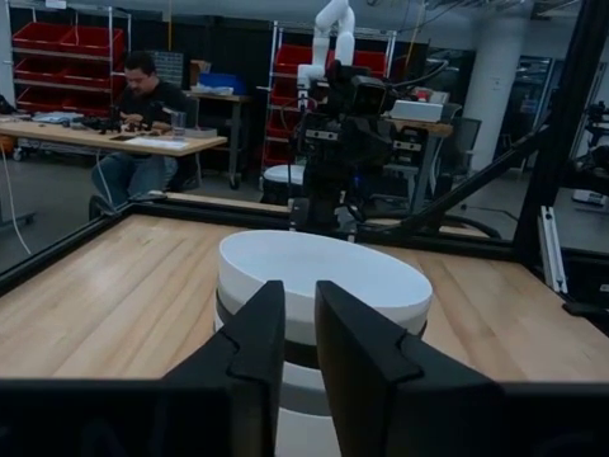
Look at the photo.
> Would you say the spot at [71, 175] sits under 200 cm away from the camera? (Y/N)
N
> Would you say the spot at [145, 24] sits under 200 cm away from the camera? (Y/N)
N
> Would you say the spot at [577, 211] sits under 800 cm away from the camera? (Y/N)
Y
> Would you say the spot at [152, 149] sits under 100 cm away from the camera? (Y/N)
N
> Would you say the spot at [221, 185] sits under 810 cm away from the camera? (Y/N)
Y
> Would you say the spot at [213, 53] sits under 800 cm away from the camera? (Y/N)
Y
